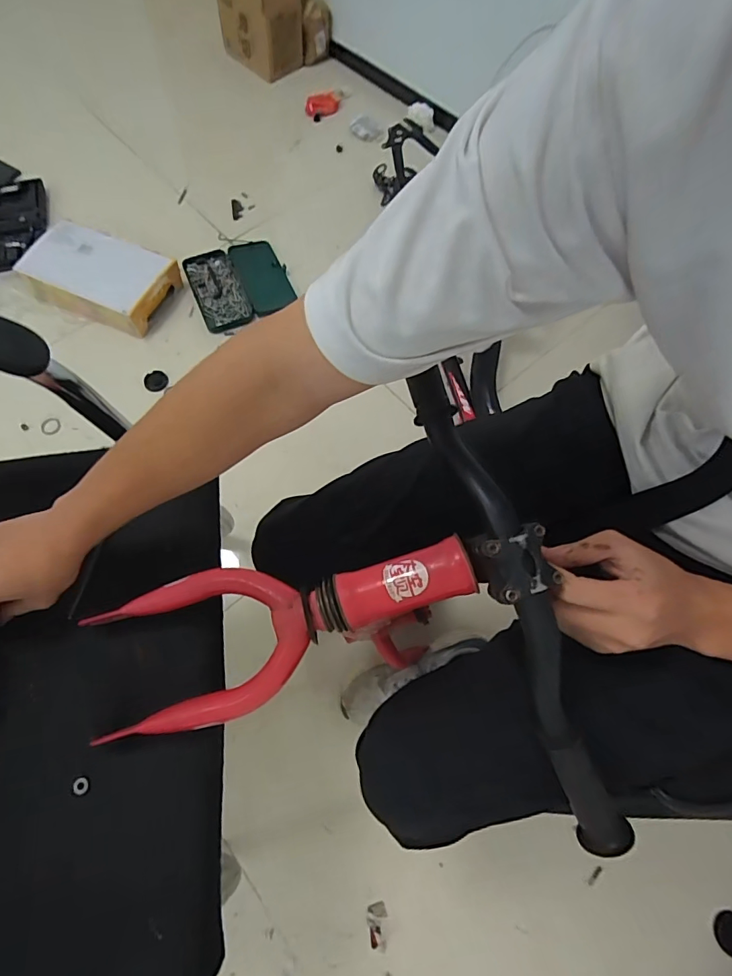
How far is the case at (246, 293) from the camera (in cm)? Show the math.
Endpoints: (196, 303), (285, 267)
Physical span ≈ 24.7 cm
Span in pixels = √((285 − 196)² + (303 − 267)²) = 96 px
Focal length ≈ 470 px
Distance = focal length × physical span / span in pixels = 470 × 24.7 / 96 = 120.9 cm
